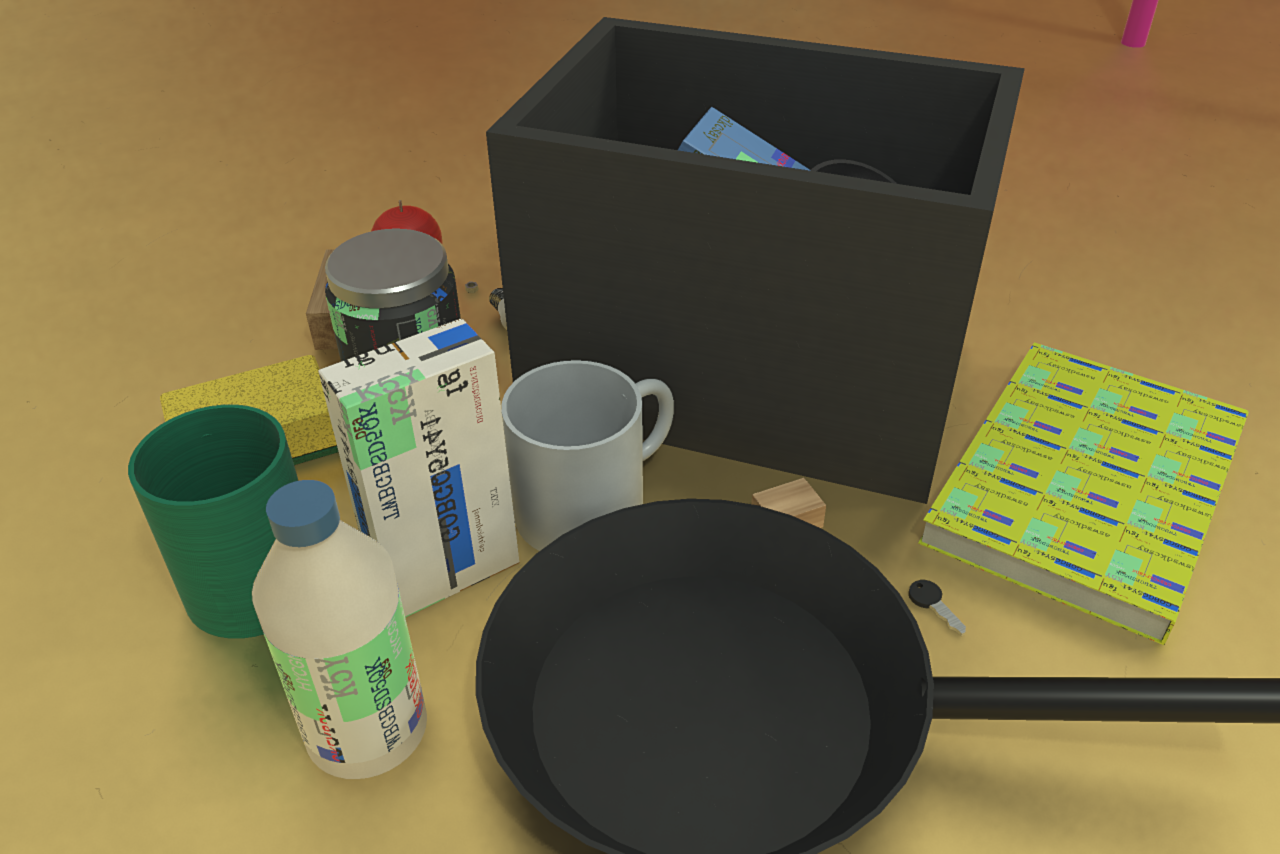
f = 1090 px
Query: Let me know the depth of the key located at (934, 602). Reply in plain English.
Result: The depth is 66.0 centimeters.
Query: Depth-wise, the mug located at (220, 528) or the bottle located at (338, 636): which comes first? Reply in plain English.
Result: That would be the bottle.
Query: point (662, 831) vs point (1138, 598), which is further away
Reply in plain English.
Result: It would be point (1138, 598).
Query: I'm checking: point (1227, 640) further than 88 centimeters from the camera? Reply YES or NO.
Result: NO
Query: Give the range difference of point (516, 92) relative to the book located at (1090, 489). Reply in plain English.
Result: 52.6 centimeters farther.
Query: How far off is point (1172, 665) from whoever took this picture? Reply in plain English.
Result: I'd say 62.7 centimeters.
